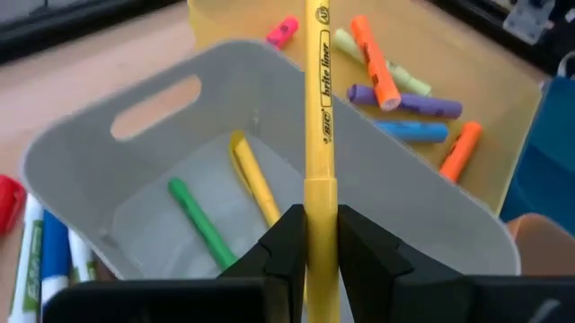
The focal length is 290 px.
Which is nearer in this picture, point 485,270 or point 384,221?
point 485,270

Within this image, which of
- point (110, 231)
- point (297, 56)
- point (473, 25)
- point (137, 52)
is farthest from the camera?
point (473, 25)

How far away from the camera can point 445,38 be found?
0.379 metres

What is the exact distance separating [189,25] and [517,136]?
305mm

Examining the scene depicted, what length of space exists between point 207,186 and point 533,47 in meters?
0.468

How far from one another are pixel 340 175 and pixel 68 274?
167 millimetres

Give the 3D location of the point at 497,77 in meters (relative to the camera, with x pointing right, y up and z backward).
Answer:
(0.258, 0.108, -0.358)

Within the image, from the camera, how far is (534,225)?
0.564 ft

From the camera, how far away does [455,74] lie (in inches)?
13.18

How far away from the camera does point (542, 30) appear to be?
40.7 cm

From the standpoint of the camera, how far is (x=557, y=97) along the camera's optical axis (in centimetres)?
27.7

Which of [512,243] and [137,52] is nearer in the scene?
[512,243]

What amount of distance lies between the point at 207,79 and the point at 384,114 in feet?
0.567

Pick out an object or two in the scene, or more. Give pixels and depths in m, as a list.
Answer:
- grey tray (81, 170): 0.131 m
- orange marker (374, 61): 0.279 m
- yellow highlighter (319, 144): 0.096 m

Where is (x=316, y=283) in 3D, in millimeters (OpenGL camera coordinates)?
(8, -37, -91)

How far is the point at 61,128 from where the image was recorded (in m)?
0.116

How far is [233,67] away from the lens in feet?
0.588

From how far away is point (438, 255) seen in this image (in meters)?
0.173
